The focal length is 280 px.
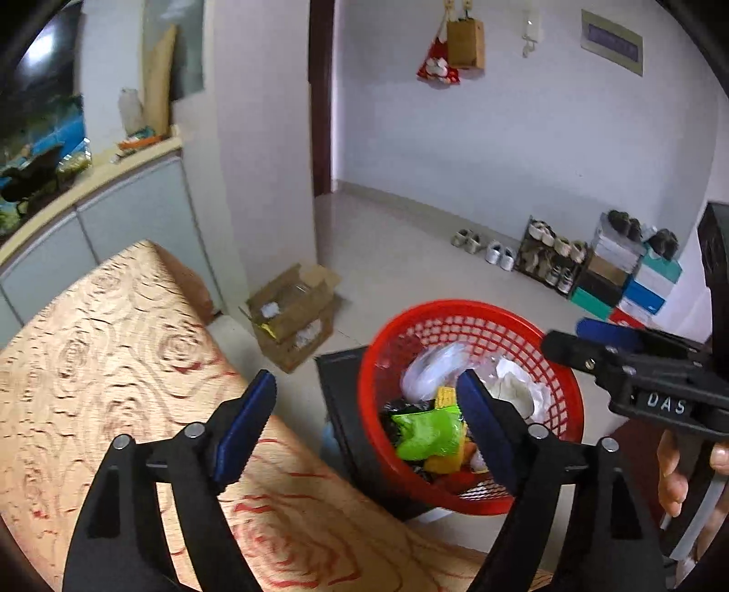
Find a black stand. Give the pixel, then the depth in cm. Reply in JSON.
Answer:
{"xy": [346, 410], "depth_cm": 36.4}

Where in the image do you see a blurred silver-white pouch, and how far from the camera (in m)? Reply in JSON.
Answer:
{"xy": [428, 373], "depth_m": 0.262}

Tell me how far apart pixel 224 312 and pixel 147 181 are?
0.663 metres

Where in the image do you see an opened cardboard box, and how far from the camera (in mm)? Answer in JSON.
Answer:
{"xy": [291, 314], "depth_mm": 860}

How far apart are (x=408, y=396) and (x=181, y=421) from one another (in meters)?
0.201

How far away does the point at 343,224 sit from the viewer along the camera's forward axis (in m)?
1.759

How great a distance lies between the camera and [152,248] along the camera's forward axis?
32.9cm

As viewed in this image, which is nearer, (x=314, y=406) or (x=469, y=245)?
(x=314, y=406)

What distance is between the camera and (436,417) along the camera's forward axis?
0.195 meters

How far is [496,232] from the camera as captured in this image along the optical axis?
1647mm

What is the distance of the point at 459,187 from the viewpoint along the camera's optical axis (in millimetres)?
1636

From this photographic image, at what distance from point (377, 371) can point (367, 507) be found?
11.0cm

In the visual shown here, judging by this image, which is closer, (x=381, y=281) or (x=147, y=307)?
(x=147, y=307)

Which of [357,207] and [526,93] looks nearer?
[526,93]

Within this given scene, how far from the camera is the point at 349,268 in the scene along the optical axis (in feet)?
4.619

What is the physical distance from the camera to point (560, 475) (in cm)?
4.8

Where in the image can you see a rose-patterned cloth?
[114, 342]

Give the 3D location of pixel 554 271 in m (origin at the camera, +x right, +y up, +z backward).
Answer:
(1.056, 0.175, -1.295)

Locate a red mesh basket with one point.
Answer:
[456,309]

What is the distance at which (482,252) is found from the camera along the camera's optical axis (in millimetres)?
1574

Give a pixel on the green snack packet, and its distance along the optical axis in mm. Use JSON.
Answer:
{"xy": [428, 432], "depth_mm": 185}

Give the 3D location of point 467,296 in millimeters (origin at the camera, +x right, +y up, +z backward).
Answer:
(492, 28, -1283)

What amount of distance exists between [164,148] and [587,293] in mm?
1983
